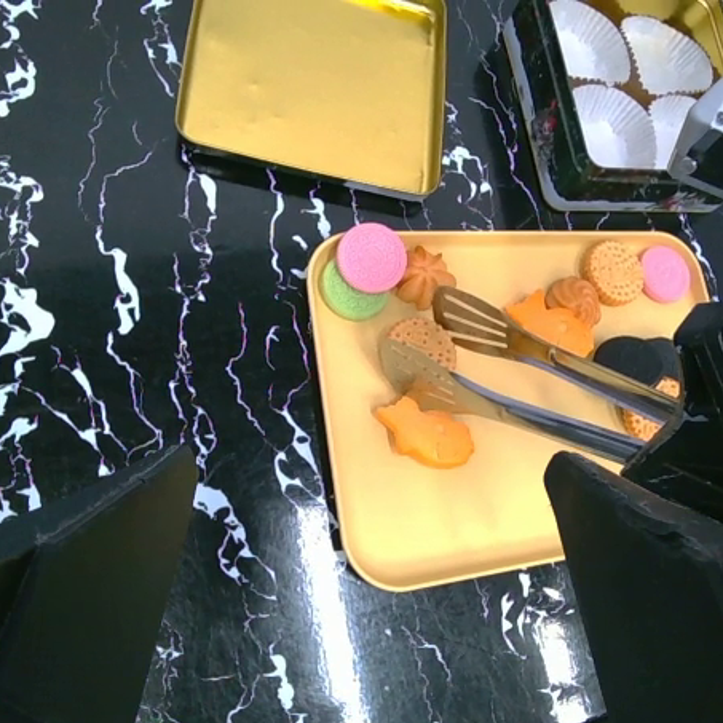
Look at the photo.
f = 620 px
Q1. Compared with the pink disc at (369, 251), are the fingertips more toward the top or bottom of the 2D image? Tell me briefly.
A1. The fingertips are closer to the bottom edge than the pink disc at (369, 251).

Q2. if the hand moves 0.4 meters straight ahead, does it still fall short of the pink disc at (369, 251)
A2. no

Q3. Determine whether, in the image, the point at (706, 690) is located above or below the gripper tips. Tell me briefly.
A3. In the image, the point at (706, 690) is below the gripper tips.

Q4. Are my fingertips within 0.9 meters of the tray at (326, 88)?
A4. yes

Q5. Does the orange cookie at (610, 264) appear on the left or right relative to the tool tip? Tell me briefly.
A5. Hmm, right.

